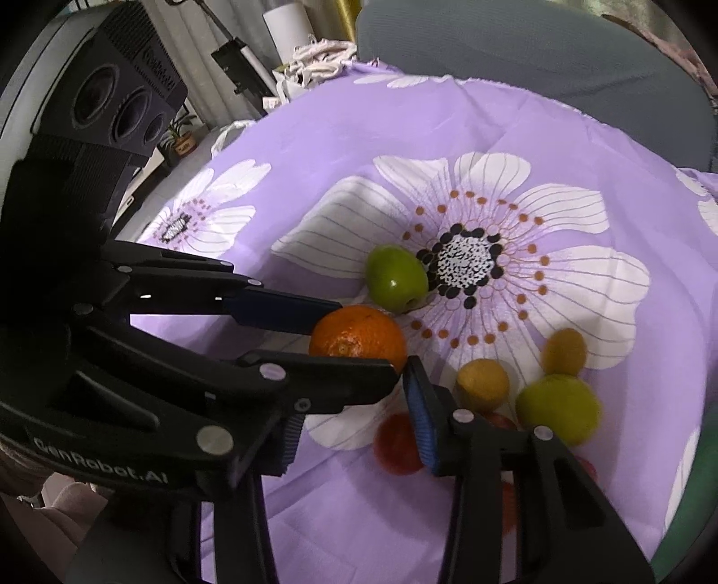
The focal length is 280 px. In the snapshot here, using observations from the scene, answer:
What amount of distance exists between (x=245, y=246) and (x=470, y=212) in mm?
170

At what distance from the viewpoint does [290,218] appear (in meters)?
0.212

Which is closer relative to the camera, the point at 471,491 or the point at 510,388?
the point at 471,491

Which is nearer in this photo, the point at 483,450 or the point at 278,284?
the point at 483,450

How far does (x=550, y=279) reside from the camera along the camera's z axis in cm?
12.8

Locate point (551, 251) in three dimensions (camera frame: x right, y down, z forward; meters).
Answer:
(0.108, -0.024, 0.128)

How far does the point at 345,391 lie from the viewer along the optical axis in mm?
76

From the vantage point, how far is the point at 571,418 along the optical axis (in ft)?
0.264

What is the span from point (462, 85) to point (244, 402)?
0.456 m

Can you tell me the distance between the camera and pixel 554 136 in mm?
206

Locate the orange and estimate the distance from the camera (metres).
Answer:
(359, 337), 0.103 metres

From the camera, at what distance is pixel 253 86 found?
0.939m

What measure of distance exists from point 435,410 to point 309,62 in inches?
27.91

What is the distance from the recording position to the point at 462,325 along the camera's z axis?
0.143 metres

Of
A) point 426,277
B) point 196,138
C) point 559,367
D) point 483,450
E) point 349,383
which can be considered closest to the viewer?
point 483,450

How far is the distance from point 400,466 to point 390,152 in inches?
9.69

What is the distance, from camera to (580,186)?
0.154 metres

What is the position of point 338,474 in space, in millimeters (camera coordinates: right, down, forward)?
(-11, 89, 115)
